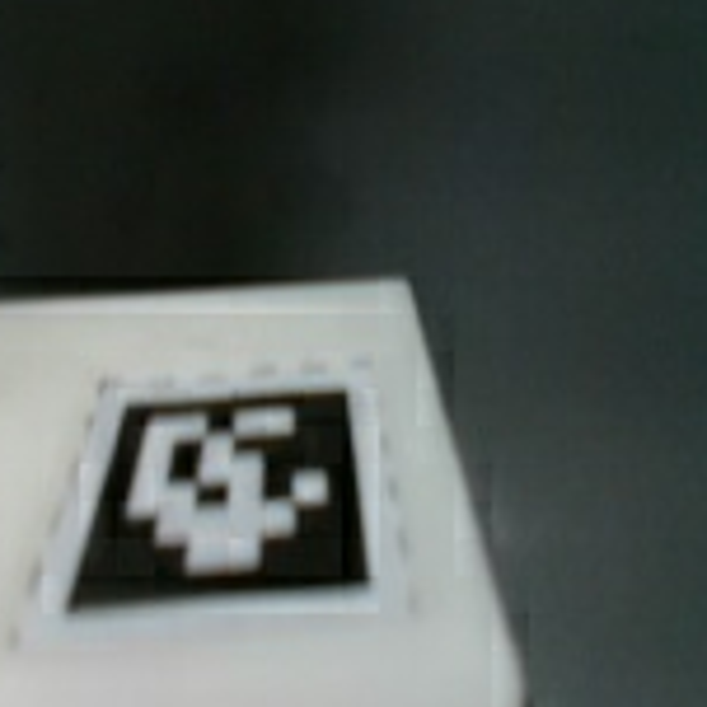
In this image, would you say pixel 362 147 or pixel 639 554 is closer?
pixel 362 147

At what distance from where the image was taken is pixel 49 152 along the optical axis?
0.406ft

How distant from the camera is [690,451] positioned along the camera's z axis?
0.476 ft

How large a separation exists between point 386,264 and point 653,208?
0.156 feet

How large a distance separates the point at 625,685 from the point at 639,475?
0.087ft

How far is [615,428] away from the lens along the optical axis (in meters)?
0.143

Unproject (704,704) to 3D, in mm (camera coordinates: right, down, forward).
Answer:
(72, 40, 157)

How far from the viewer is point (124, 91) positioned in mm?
123

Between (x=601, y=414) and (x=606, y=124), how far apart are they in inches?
1.22

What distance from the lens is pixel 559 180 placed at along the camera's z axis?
132mm

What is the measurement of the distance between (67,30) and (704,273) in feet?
0.375

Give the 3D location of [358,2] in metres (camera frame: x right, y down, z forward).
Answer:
(0.001, -0.033, 0.123)

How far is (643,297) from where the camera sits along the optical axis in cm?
13.8

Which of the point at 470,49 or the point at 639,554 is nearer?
the point at 470,49

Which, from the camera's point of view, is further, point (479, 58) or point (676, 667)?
point (676, 667)

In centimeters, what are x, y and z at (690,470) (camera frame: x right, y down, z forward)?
(6.4, 1.3, 14.6)

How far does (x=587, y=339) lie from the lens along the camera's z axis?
139mm

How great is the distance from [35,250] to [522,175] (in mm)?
86

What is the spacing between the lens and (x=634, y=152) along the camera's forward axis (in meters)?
0.133

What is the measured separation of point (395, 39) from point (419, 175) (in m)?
0.014

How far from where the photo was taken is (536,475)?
0.471 feet
